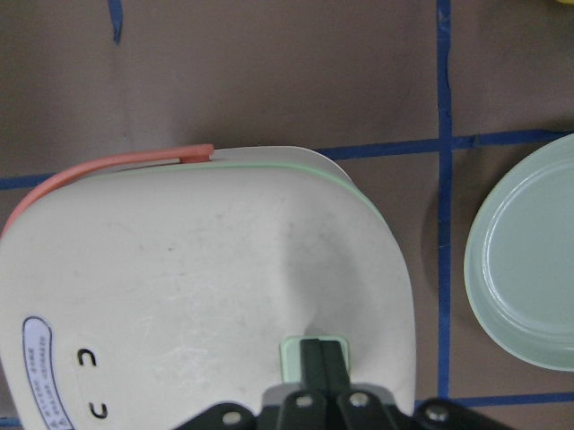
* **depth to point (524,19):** 29.6 cm
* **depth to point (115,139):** 33.3 cm
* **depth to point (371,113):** 31.8 cm
